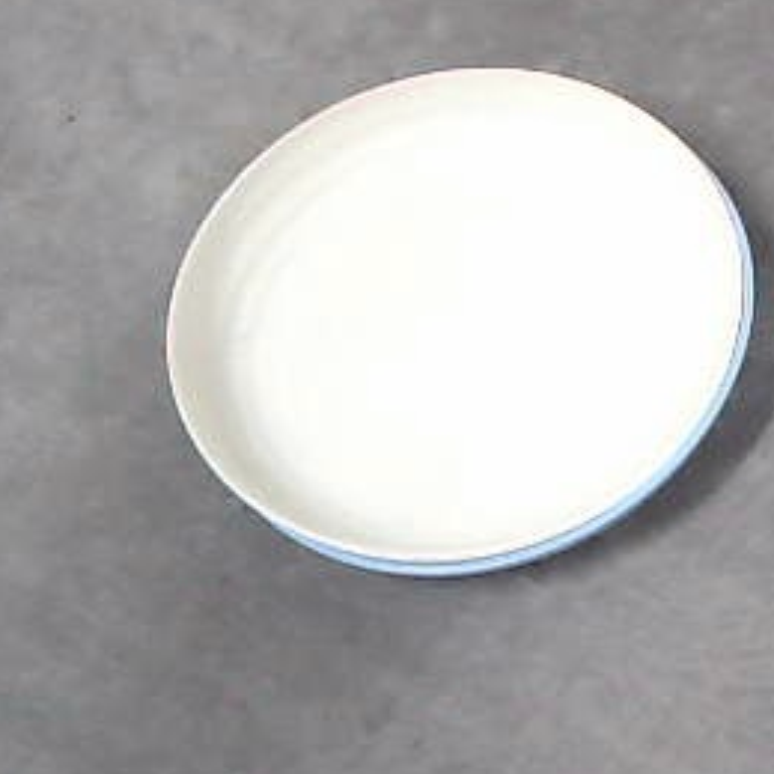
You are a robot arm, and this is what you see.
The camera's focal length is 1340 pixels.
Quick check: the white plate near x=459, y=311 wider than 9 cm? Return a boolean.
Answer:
true
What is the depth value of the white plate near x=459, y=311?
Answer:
48.7 cm
